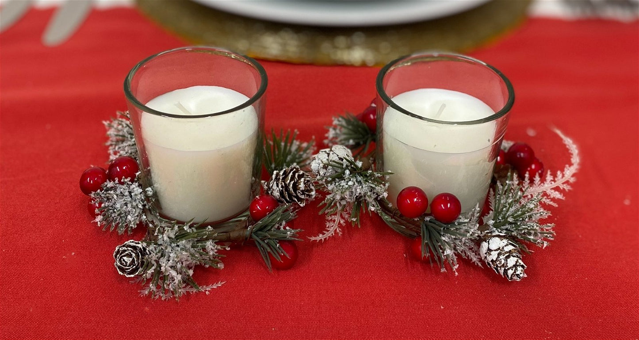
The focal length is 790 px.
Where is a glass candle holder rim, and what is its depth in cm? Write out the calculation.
Position in the image: (197, 48)
Edge pixels: (124, 87), (267, 77)
Size in pixels = sqrt((267 - 124)^2 + (87 - 77)^2) = 143 px
Actual size ≈ 5.7 cm
Distance from the camera = focal length * actual size / size in pixels = 790 * 5.7 / 143 = 31.5 cm
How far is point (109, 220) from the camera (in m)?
0.325
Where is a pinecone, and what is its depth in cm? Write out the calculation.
Position in the image: (290, 186)
Edge pixels: (262, 183), (314, 189)
Size in pixels = sqrt((314 - 262)^2 + (189 - 183)^2) = 52 px
Actual size ≈ 2.2 cm
Distance from the camera = focal length * actual size / size in pixels = 790 * 2.2 / 52 = 33.4 cm
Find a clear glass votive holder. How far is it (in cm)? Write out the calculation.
Position in the image: (198, 130)
Edge pixels: (189, 48), (208, 222)
Size in pixels = sqrt((208 - 189)^2 + (222 - 48)^2) = 175 px
Actual size ≈ 7.1 cm
Distance from the camera = focal length * actual size / size in pixels = 790 * 7.1 / 175 = 32.1 cm
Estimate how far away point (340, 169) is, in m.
0.329
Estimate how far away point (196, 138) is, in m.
0.304
